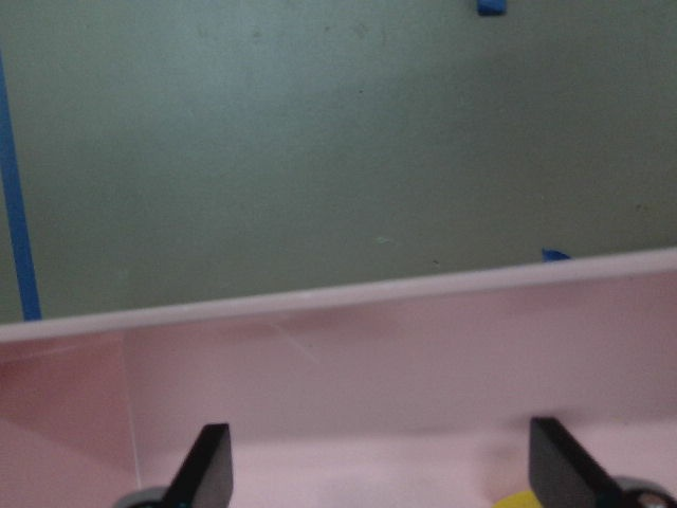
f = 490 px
Of the point at (179, 270) and the point at (637, 385), the camera is closer to the point at (637, 385).
As the crow flies, the point at (172, 393) to the point at (284, 406) is 5.1 centimetres.
The distance from the camera to the point at (284, 406) is 20.8 centimetres.
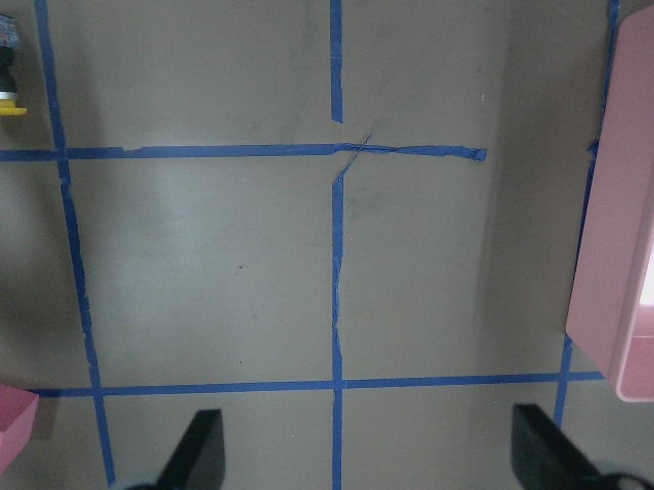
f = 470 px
As the crow flies, the point at (177, 275) to the point at (616, 175) is 40.0 centimetres.
The distance from the camera to the point at (389, 148) is 42.6 centimetres.
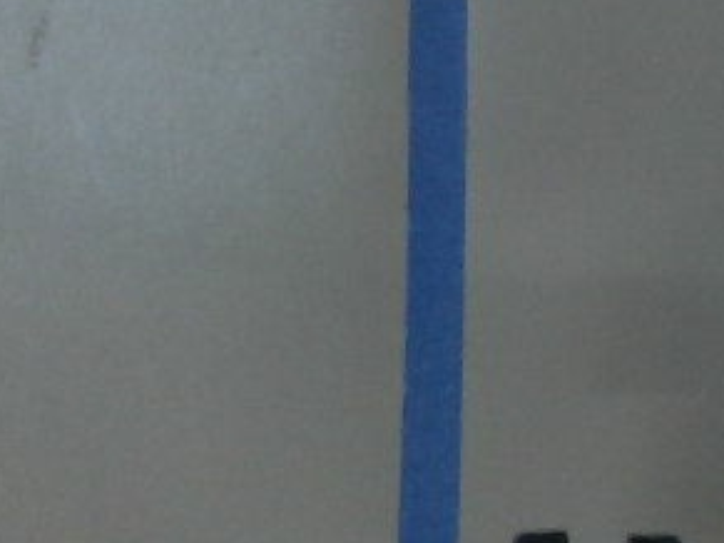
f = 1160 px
As the crow flies, the point at (165, 524) to the point at (376, 469) is 3.8 centimetres.
The distance from the camera to the point at (419, 397) is 19.6 centimetres.
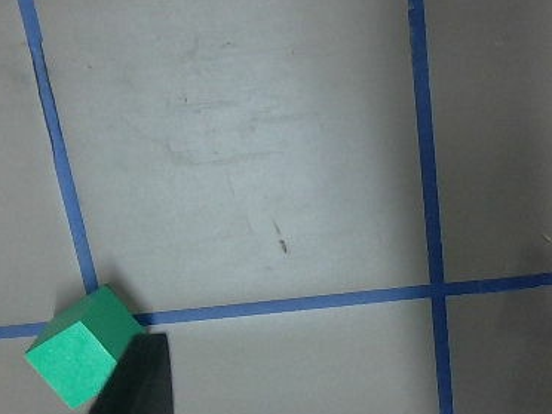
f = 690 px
As the crow flies, the point at (6, 181) to the point at (199, 34) is 16.6 centimetres.
The distance from the camera to the point at (9, 380) is 53.2 centimetres.
